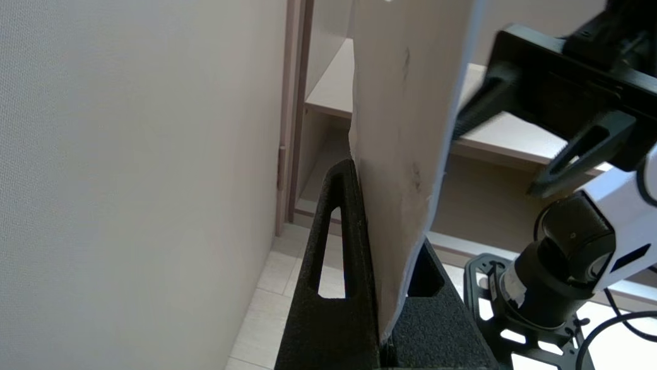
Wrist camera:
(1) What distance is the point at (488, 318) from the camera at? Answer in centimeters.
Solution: 50.6 centimeters
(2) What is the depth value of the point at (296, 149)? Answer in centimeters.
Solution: 105.7 centimeters
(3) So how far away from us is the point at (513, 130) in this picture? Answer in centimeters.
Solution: 103.7 centimeters
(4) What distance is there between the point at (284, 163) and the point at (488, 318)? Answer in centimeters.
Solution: 63.0 centimeters
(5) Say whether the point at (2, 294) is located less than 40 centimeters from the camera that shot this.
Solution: yes
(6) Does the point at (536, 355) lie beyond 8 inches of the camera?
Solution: yes
